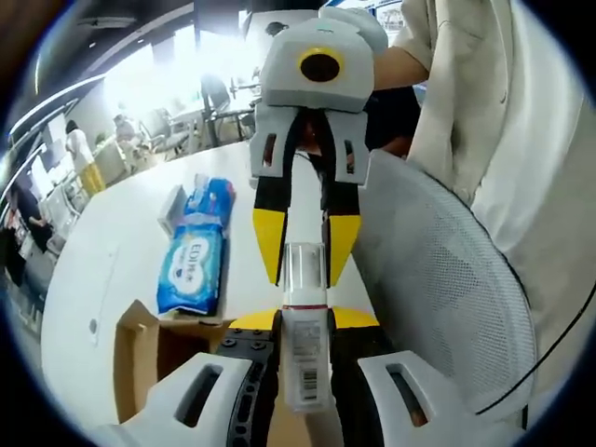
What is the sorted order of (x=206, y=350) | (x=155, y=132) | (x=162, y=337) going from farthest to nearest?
1. (x=155, y=132)
2. (x=206, y=350)
3. (x=162, y=337)

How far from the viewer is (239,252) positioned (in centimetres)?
34.1

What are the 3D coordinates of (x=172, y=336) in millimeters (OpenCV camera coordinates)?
(-163, 142, 170)

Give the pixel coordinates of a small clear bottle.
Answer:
[305,345]

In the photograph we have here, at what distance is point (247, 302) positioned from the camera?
27.5cm

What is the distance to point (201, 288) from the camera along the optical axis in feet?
0.84

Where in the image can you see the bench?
(121, 251)

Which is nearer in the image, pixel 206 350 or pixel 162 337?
pixel 162 337

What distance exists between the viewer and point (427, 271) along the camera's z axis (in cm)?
22.8

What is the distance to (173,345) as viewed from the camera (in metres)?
0.16

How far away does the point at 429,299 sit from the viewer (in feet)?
0.71

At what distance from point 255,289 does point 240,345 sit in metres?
0.24

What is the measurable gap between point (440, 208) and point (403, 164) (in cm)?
9.0

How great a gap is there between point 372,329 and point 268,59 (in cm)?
15.8

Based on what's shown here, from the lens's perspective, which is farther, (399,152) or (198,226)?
(399,152)

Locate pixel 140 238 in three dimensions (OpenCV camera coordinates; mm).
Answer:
(-425, 44, 373)

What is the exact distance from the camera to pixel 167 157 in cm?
224.5

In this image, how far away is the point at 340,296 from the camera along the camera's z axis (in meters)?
0.28

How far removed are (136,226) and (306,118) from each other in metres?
0.56
